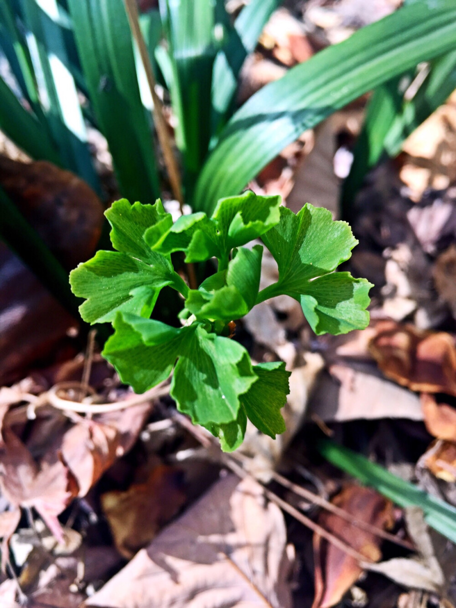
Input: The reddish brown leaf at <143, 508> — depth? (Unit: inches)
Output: approx. 9.0 inches
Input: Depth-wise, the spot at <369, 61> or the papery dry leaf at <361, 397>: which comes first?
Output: the spot at <369, 61>
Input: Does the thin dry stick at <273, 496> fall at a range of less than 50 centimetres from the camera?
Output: yes
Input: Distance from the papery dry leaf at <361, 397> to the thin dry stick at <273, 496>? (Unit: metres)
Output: approx. 0.056 metres
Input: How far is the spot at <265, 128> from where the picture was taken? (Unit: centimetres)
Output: approx. 22.6 centimetres
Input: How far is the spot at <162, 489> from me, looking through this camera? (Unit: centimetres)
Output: approx. 23.4 centimetres
